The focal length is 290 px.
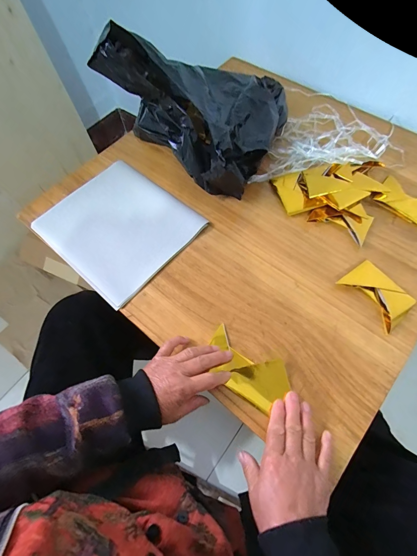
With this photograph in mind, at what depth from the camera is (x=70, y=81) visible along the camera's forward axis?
105.9cm

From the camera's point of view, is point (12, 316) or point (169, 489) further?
point (12, 316)

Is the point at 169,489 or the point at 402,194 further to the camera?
the point at 402,194

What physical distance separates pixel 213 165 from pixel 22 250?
0.749 meters

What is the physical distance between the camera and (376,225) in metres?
0.505

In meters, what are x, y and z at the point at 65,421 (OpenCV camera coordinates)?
(-0.157, 0.157, 0.319)

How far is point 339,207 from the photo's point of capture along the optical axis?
50.3cm

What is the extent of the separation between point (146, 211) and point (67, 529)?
0.445 m

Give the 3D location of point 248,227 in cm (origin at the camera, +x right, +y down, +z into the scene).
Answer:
(7.2, -9.0, 51.6)

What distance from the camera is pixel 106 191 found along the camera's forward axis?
54.9 centimetres

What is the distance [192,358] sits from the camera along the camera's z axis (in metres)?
0.391

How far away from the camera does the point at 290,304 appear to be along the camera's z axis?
0.450 m

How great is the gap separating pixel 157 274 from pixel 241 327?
16.4 centimetres

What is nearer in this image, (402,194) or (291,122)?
(402,194)

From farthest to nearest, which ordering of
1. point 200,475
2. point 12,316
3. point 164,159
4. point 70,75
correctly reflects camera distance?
point 70,75 → point 12,316 → point 200,475 → point 164,159

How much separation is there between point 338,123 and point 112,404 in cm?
68.5

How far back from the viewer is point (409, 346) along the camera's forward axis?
0.411 metres

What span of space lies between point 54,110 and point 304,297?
3.070 ft

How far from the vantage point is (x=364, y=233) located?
0.499m

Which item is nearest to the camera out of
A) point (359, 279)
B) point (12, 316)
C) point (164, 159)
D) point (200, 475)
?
point (359, 279)

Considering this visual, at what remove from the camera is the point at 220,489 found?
73.4 centimetres

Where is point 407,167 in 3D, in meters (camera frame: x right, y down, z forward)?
(0.388, -0.217, 0.569)

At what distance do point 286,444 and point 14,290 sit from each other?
37.43 inches
